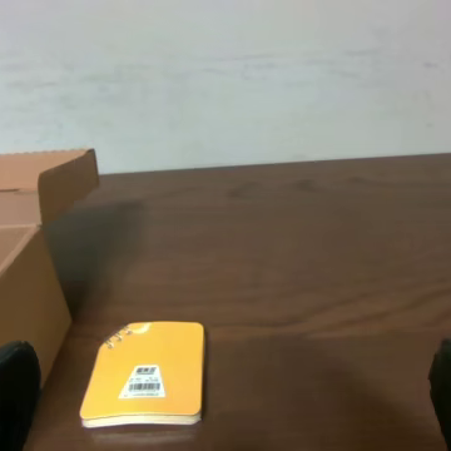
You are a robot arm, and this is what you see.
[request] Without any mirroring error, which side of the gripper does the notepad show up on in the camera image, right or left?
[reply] Left.
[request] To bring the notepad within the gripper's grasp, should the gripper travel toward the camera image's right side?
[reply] No.
